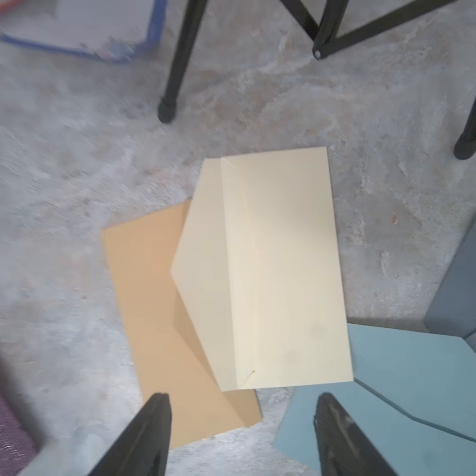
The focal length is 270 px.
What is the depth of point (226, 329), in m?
0.273
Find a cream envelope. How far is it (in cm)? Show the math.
Position in the image: (255, 265)
Edge pixels: (175, 281), (339, 262)
Apparent span = √((339 - 175)² + (281 - 262)²) = 165 px
Real span ≈ 17.1 cm
Distance from the camera = focal length · real span / apparent span = 270 · 17.1 / 165 = 28.0 cm
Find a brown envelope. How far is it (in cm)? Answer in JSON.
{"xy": [173, 371], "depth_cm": 27.1}
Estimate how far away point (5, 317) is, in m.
0.280
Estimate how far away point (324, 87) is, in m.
0.292
